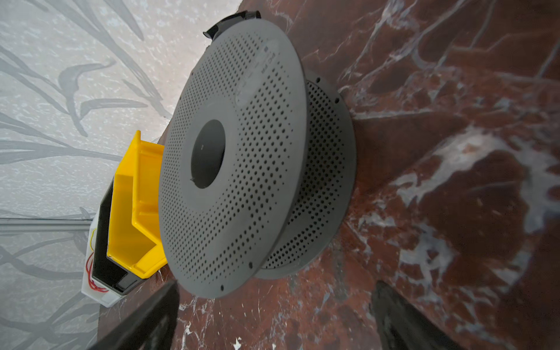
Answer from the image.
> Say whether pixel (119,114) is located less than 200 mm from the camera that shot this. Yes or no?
No.
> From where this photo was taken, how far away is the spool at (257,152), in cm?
Looks like 12.1 cm.
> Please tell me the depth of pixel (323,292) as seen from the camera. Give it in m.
About 0.146 m from the camera.
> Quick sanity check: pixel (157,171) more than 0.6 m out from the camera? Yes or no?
No.
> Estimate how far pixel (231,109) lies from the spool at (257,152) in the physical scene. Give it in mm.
Around 48 mm.
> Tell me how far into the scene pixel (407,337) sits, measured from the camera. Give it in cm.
Roughly 6.9 cm.
